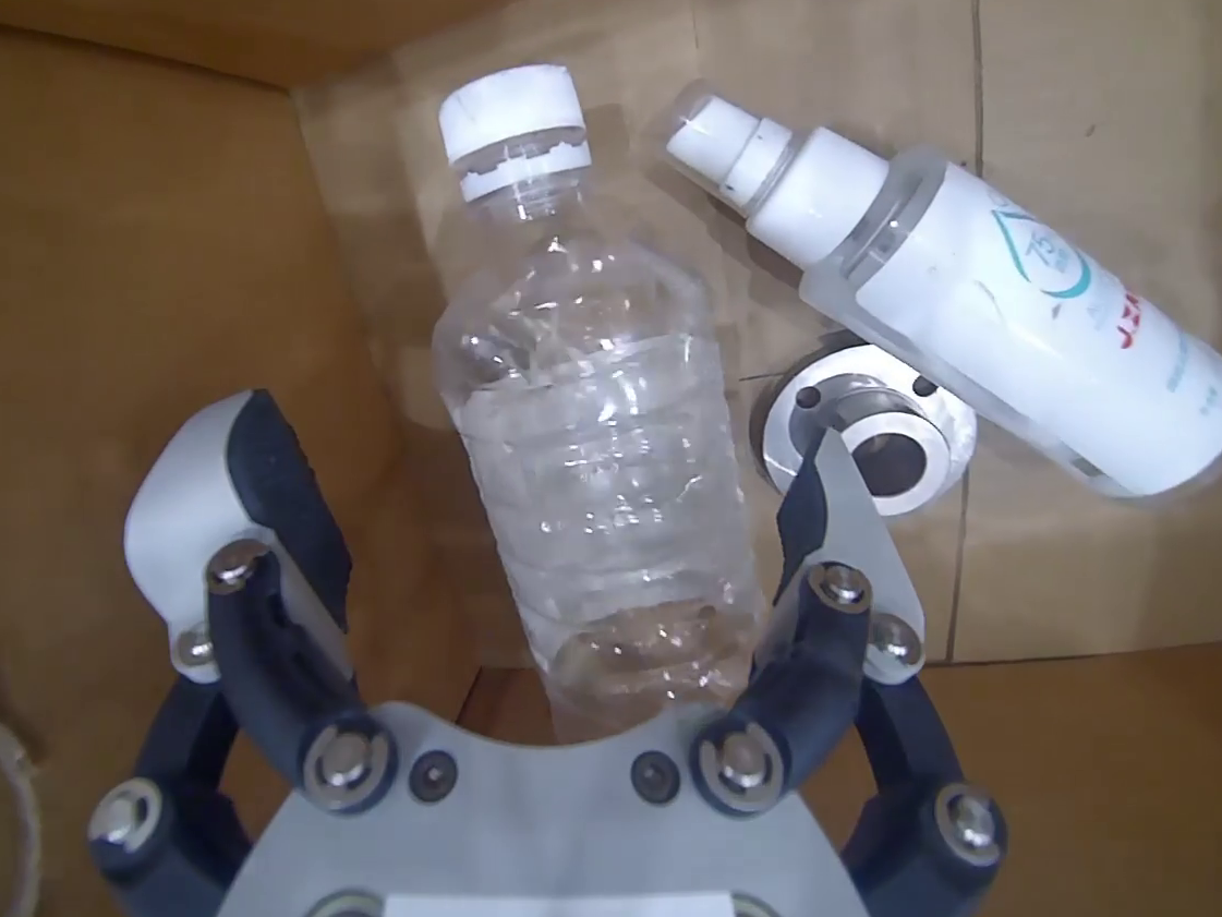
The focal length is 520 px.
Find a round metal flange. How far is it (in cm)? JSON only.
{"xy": [910, 437], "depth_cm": 14.8}
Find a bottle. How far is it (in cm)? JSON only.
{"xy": [978, 257], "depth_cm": 11.2}
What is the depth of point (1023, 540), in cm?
16.8
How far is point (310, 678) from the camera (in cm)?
7.1
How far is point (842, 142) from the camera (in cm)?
13.0
